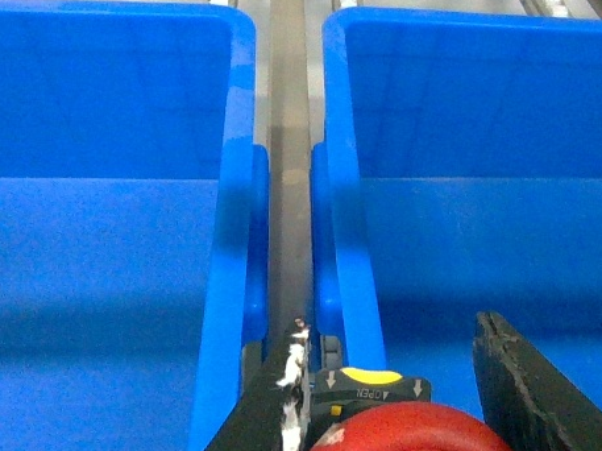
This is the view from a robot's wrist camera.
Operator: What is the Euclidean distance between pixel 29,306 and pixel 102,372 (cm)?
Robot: roughly 7.9 cm
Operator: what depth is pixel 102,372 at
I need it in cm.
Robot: Pixel 102,372 sits about 37.4 cm away.
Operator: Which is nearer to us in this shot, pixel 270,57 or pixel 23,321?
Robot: Pretty sure it's pixel 23,321.
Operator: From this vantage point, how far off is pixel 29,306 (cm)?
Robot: It's 40.2 cm away.
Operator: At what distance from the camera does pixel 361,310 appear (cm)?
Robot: 22.1 cm.
